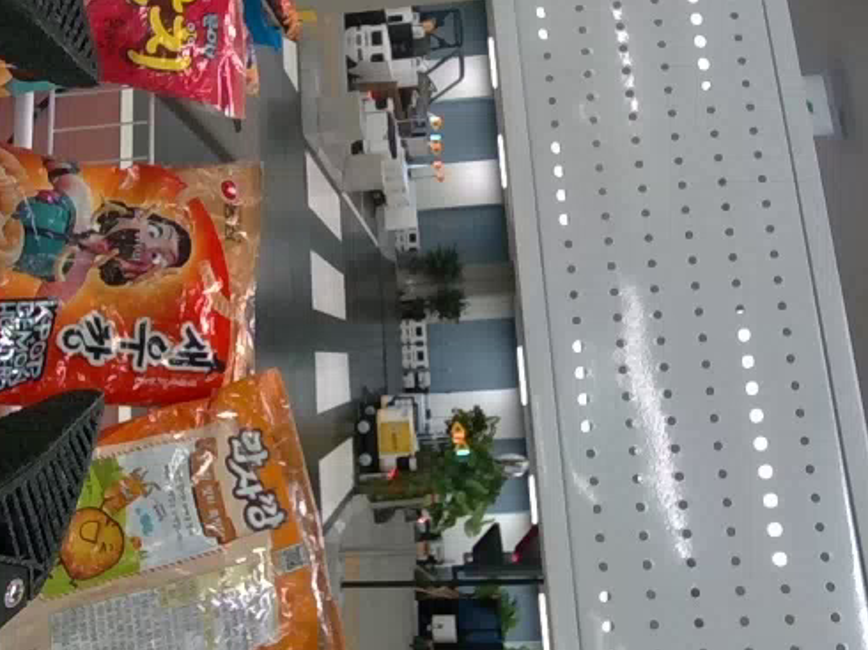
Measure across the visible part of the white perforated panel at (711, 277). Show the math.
Real span ≈ 19.3 cm
Endpoints: (519, 299), (835, 263)
Span in the image = √((835 − 519)² + (299 − 263)²) = 318 px
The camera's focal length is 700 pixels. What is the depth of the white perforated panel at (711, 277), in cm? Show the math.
Distance from the camera = focal length × real span / span in the image = 700 × 19.3 / 318 = 42.5 cm
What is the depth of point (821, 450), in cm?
40.3
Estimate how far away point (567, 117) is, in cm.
45.3
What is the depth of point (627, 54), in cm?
45.7
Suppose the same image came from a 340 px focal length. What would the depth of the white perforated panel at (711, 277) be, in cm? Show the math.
Distance from the camera = focal length × real span / span in the image = 340 × 19.3 / 318 = 20.6 cm
